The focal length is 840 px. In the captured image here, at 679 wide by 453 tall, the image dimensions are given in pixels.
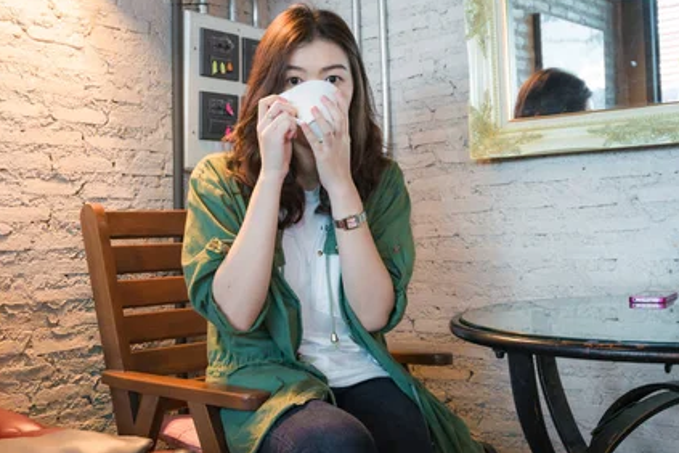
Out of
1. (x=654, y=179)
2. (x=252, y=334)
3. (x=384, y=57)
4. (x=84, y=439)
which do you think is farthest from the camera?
(x=384, y=57)

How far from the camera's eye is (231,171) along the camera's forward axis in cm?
174

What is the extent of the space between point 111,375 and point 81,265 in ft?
1.84

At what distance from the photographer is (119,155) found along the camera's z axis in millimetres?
2450

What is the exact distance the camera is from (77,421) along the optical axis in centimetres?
230

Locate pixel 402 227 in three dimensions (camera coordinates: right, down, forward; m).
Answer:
(0.14, 0.00, 1.81)

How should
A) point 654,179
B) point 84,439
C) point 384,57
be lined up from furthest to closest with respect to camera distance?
point 384,57 > point 654,179 > point 84,439

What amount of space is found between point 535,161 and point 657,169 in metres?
0.35

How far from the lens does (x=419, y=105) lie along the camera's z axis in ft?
8.85

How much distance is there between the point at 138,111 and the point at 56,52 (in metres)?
0.32

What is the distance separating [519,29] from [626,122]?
43cm

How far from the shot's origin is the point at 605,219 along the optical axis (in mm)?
2352

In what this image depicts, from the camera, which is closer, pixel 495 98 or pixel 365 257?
pixel 365 257

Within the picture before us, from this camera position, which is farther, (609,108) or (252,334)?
(609,108)

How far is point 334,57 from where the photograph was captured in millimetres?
1752

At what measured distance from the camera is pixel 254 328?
5.28 feet

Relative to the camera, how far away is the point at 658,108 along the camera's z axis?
7.24 feet

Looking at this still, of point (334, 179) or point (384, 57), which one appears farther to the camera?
point (384, 57)

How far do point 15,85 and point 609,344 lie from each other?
159 cm

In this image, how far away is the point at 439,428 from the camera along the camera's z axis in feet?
5.47

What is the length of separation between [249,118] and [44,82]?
30.7 inches

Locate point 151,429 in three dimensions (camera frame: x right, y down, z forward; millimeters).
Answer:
(-395, 427, 1782)

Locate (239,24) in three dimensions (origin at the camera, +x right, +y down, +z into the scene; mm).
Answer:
(-326, -660, 2739)
